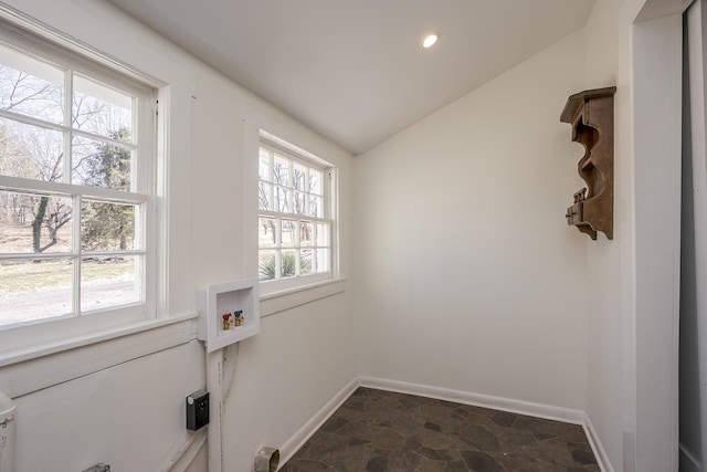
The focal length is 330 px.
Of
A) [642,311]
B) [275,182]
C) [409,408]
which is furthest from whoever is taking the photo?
[409,408]

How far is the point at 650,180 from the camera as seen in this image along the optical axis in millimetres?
1415

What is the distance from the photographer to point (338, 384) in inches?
109

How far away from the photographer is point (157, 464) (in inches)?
51.3

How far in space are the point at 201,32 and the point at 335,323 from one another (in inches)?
83.9

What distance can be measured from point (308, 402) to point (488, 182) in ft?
7.00

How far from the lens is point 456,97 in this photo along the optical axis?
9.04ft

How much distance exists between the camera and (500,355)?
2643 millimetres

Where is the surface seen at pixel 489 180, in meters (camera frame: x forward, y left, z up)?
(2.66, -1.09, 0.44)

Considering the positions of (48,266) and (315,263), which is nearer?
(48,266)

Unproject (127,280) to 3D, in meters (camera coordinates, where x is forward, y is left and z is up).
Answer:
(1.29, 0.87, -0.17)

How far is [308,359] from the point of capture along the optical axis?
2354mm

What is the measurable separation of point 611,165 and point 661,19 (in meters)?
0.63

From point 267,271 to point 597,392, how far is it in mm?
2217

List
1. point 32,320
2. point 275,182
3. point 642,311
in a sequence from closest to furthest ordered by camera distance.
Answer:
point 32,320 < point 642,311 < point 275,182

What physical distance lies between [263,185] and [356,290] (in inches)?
57.8

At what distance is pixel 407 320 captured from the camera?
9.63ft

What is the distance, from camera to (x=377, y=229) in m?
3.06

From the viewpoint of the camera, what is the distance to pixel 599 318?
210cm

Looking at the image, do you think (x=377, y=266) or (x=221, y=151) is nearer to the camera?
(x=221, y=151)

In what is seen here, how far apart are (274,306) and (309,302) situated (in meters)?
0.42

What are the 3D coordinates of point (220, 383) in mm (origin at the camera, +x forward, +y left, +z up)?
(1548, 616, -680)
